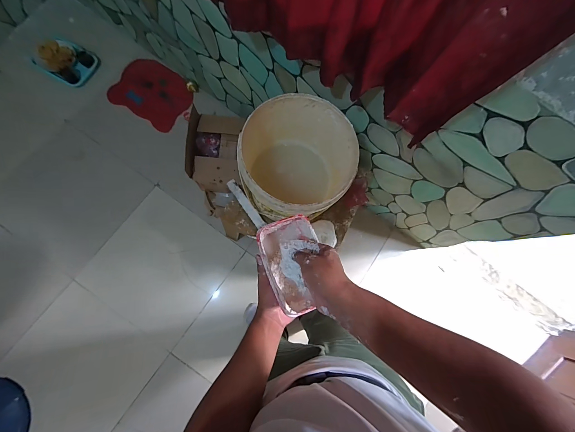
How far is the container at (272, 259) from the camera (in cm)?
47.4
